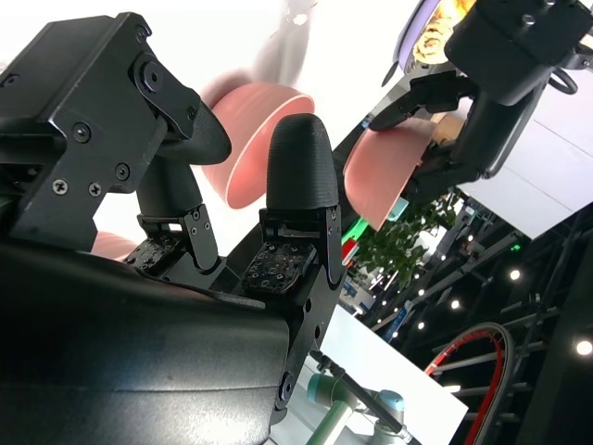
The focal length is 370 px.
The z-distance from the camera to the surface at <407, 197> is 37 centimeters.
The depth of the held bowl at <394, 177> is 34 centimeters.
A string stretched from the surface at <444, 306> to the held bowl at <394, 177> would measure 514 centimeters.
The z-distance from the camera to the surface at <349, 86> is 62 centimeters.
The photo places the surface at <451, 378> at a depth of 484 centimeters.
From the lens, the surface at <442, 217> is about 368 centimeters away.
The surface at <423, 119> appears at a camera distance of 35 centimeters.
